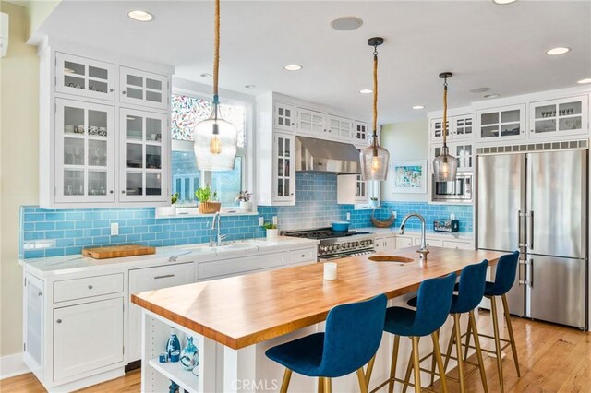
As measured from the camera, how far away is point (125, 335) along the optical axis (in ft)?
10.3

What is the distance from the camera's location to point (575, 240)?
4.31 meters

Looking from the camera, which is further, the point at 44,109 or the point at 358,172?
the point at 358,172

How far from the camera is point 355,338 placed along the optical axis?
168 cm

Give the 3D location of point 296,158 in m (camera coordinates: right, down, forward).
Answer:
(0.02, -0.48, 4.96)

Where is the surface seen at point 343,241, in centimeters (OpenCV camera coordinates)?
(60, 57, 504)

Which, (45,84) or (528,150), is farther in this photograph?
(528,150)

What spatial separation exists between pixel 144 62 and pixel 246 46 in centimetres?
101

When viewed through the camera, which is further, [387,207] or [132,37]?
[387,207]

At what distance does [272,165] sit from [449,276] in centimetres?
280

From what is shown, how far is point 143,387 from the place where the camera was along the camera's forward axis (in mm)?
2154

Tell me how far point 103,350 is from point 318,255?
98.1 inches

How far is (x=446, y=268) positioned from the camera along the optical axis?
297 centimetres

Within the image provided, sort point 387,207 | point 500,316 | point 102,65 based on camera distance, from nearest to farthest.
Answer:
point 102,65, point 500,316, point 387,207

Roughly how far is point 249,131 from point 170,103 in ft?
4.25

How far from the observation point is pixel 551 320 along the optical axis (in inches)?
175

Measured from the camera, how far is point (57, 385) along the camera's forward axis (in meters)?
2.82

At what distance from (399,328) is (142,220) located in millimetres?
2672

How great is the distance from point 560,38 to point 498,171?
6.98 feet

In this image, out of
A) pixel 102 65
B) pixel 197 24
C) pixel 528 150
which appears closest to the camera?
pixel 197 24

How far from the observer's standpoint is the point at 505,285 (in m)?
3.10

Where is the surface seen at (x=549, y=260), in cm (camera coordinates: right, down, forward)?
(285, 72, 446)

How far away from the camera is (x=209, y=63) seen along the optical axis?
3.59 meters
